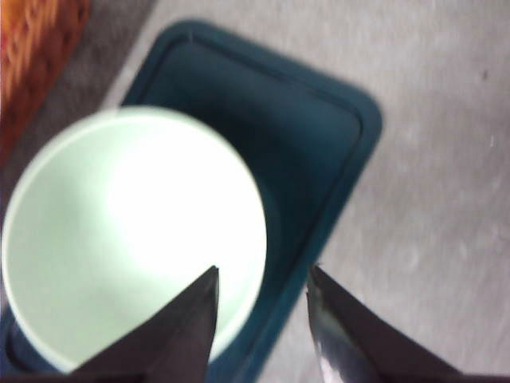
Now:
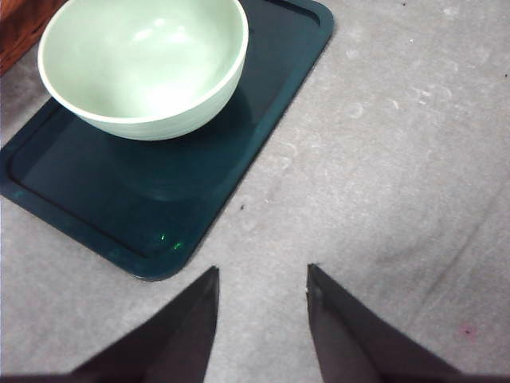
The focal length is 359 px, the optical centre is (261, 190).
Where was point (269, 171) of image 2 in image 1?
[301, 347]
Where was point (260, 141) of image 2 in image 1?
[289, 315]
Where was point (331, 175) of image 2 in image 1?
hidden
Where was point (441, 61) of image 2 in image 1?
out of view
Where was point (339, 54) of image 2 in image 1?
[387, 171]
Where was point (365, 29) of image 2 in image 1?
[425, 125]
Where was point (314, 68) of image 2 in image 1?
[353, 192]
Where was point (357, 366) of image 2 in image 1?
on the gripper
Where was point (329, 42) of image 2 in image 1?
[374, 150]
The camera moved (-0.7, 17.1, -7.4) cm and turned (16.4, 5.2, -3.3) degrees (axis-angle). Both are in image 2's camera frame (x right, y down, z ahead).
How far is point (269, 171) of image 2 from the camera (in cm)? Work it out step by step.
Same point in image 1: (301, 347)
Lens distortion: small
With the camera's turn undone = (301, 347) rotated by (-16.4, -5.2, 3.3) degrees = (258, 492)
Parallax in y = 492 − 171 = 321 px
Pixels from centre = 492 − 190 = 302 px
Depth = (focal length × move down − pixels from centre × move ahead) ÷ parallax = (359 × 17.1 − 302 × (-7.4)) ÷ 321 = (6138.9 − (-2234.8)) ÷ 321 = 8373.7 ÷ 321 = 26.1 cm
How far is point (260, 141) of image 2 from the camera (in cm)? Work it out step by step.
Same point in image 1: (289, 315)
Lens distortion: small
With the camera's turn undone = (289, 315) rotated by (-16.4, -5.2, 3.3) degrees = (246, 447)
Parallax in y = 447 − 141 = 306 px
Pixels from centre = 447 − 190 = 257 px
Depth = (focal length × move down − pixels from centre × move ahead) ÷ parallax = (359 × 17.1 − 257 × (-7.4)) ÷ 306 = (6138.9 − (-1901.8)) ÷ 306 = 8040.7 ÷ 306 = 26.3 cm
